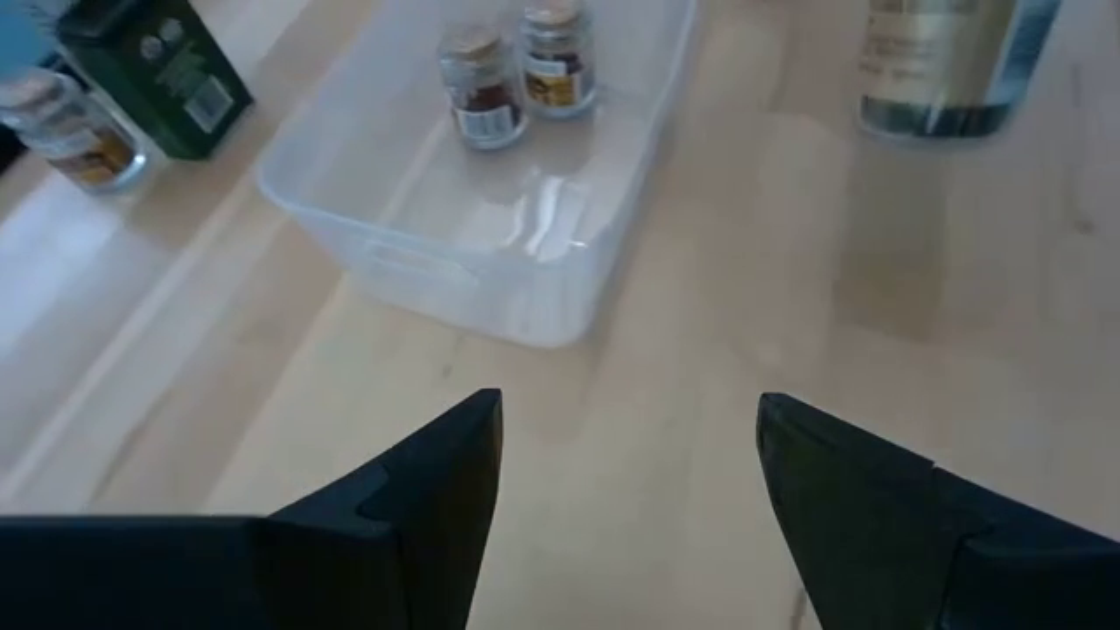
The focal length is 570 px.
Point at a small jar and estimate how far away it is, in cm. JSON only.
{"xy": [476, 53], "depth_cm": 27.4}
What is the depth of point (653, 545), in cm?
22.1
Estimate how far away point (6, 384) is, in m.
0.271
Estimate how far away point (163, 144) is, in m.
0.324
